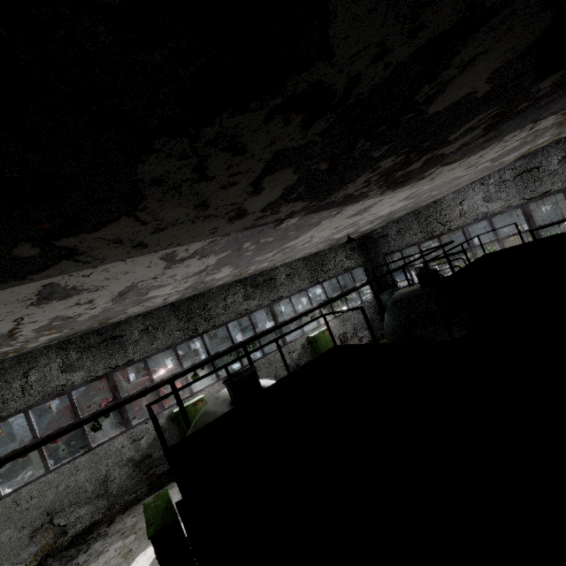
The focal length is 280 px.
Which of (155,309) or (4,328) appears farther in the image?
(155,309)

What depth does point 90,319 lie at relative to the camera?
28.7ft

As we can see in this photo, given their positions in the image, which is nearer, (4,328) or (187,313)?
(4,328)

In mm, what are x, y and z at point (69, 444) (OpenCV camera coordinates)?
(-13443, 10159, 17812)

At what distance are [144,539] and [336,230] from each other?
12.1 m

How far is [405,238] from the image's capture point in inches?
699

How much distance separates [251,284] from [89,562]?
1160 centimetres

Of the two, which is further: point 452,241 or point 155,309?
point 452,241

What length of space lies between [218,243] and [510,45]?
487 centimetres

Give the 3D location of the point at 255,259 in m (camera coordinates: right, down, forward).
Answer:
(-1.00, -0.84, 10.15)

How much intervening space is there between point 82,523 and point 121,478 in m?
1.65

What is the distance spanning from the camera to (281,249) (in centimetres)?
1041

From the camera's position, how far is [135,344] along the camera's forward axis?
12.1 m

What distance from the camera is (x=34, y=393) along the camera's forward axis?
33.6 ft

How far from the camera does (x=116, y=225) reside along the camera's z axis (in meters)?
3.15

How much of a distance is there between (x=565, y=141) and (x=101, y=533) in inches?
889

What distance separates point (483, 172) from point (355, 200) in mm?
8276

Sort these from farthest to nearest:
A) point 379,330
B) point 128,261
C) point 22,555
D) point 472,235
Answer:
point 472,235, point 379,330, point 22,555, point 128,261

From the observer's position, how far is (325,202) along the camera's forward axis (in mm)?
5891

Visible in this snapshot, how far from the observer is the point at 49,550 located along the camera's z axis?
31.4ft

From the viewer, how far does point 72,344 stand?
11.1 m

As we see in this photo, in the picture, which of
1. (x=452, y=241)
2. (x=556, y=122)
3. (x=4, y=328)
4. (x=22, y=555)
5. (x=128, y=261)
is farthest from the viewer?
(x=452, y=241)

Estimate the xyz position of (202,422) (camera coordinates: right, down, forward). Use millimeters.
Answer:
(-1774, 3088, 6273)
